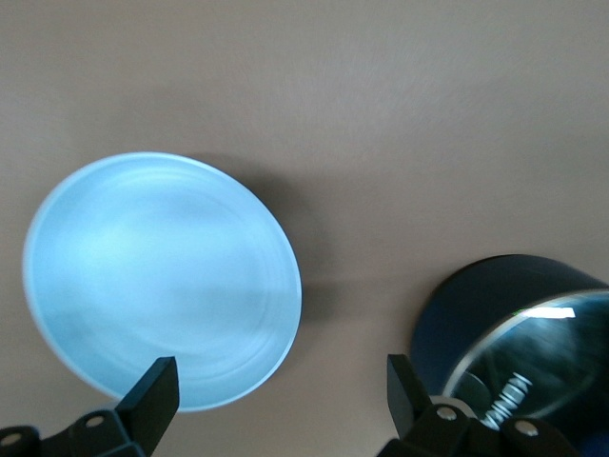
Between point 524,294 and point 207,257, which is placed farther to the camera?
point 207,257

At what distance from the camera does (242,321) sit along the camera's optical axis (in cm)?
28.5

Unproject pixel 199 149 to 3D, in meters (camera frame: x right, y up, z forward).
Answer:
(-0.077, 0.058, 0.262)

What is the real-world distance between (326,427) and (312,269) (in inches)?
5.70

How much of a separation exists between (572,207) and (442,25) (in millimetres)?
162

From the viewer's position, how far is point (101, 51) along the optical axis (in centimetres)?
24.7

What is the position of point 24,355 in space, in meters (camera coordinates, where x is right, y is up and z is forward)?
(-0.234, -0.104, 0.302)

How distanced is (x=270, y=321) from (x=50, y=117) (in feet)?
0.703

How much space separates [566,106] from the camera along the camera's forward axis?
252mm

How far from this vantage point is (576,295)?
0.203 meters

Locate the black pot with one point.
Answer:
[514,343]

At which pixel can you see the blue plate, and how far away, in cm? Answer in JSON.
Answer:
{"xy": [162, 286], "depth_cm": 28.4}

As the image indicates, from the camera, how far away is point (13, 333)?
0.977ft

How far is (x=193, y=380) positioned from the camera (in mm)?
286

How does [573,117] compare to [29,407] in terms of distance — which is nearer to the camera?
[573,117]

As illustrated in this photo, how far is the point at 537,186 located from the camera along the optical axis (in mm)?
266

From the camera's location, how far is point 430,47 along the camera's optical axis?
9.64 inches

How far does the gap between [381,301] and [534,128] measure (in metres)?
0.166
